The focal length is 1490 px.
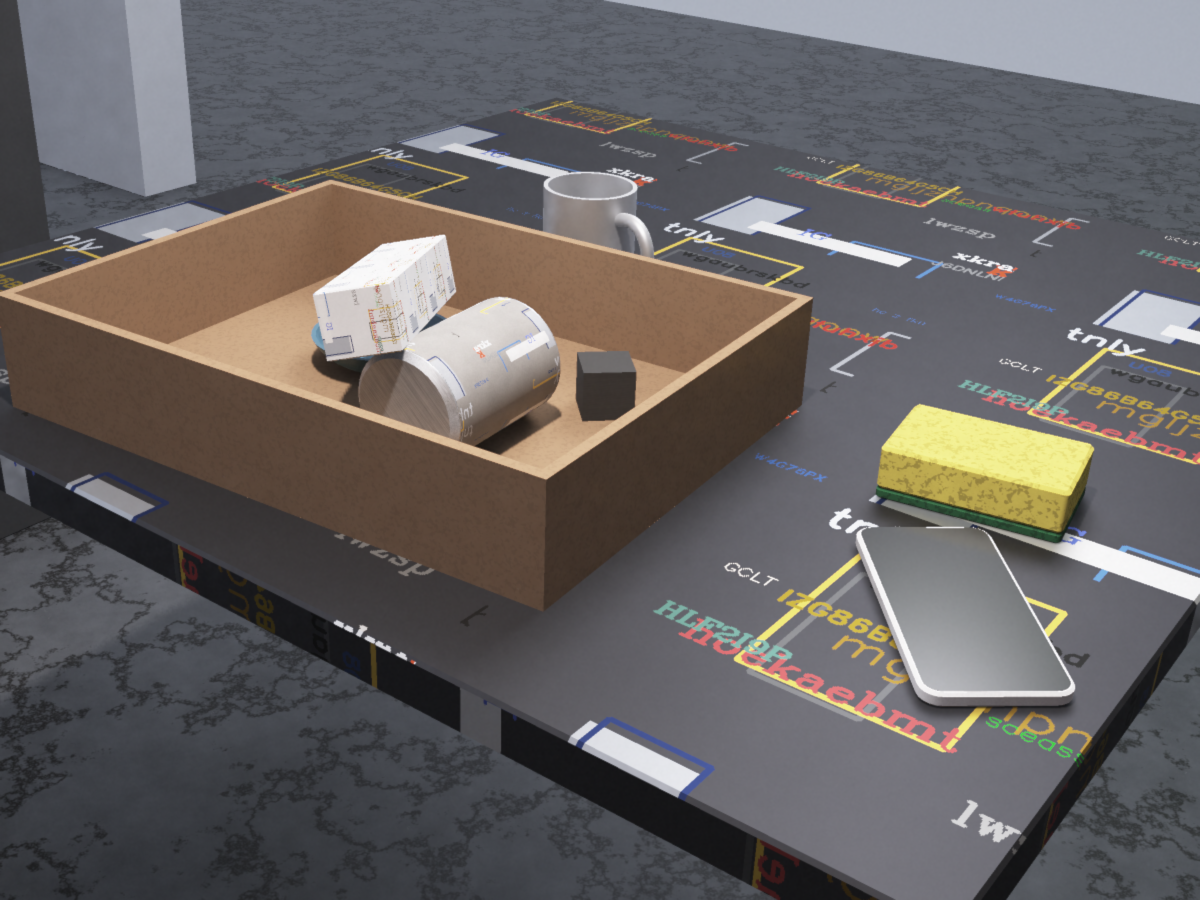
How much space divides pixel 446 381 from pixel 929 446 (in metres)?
0.28

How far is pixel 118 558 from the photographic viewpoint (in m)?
2.13

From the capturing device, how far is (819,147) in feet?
13.88

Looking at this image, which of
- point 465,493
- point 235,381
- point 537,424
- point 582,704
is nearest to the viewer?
point 582,704

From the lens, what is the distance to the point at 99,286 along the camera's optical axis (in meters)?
0.95

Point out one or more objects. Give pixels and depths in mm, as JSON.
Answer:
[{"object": "block", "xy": [605, 385], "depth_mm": 922}, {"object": "sponge", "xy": [985, 472], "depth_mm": 826}]

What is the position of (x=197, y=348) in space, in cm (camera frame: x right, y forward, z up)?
(-27.4, 101.1, 6.9)

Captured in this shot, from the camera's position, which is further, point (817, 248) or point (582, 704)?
point (817, 248)

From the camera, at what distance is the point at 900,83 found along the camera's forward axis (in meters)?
4.98

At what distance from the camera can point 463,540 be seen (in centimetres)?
75.5

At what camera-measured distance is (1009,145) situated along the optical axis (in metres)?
4.32

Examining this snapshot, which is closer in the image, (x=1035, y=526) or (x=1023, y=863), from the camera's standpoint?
(x=1023, y=863)

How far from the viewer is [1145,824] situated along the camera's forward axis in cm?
170.3

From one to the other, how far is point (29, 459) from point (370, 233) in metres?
0.34

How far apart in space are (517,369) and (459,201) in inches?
19.43

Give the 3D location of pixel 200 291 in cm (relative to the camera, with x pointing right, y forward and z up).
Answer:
(-27.6, 102.8, 11.0)

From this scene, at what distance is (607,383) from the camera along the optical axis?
92.2 centimetres

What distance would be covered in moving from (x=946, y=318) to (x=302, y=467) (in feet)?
1.76
